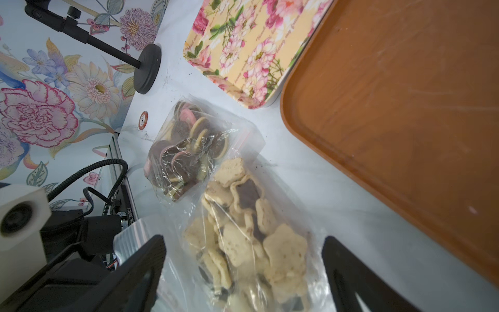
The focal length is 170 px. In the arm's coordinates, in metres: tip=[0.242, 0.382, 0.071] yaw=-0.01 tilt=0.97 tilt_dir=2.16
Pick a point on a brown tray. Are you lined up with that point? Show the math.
Brown tray: at (390, 98)
Where the gripper would land if lowered straight down: (273, 240)
Error right in the image ≈ 0.076 m
Error up in the image ≈ 0.082 m
Image right, in the arm's axes = (cos(yaw), sin(yaw)) = (cos(-0.01), sin(-0.01)) = (1.000, -0.010)
Image up, in the arm's axes = (-sin(yaw), cos(yaw)) = (0.010, 1.000)
Move = error right × image right + error up × image up = 0.076 × (1.000, -0.010) + 0.082 × (0.010, 1.000) = (0.077, 0.081) m
Target = tip + move = (0.242, 0.382) + (0.077, 0.081) = (0.319, 0.463) m
Length of the move = √(0.077² + 0.081²) = 0.112 m
Lined up (within 0.02 m)? 0.112 ≥ 0.02, so no
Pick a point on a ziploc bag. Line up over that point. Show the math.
Ziploc bag: at (201, 131)
Where the gripper would land if lowered straight down: (273, 240)
Error right in the image ≈ -0.089 m
Error up in the image ≈ 0.096 m
Image right, in the arm's axes = (cos(yaw), sin(yaw)) = (cos(-0.01), sin(-0.01)) = (1.000, -0.010)
Image up, in the arm's axes = (-sin(yaw), cos(yaw)) = (0.010, 1.000)
Move = error right × image right + error up × image up = -0.089 × (1.000, -0.010) + 0.096 × (0.010, 1.000) = (-0.088, 0.097) m
Target = tip + move = (0.242, 0.382) + (-0.088, 0.097) = (0.154, 0.479) m
Length of the move = √((-0.088)² + 0.097²) = 0.131 m
Lined up before moving (within 0.02 m)? 0.131 ≥ 0.02, so no
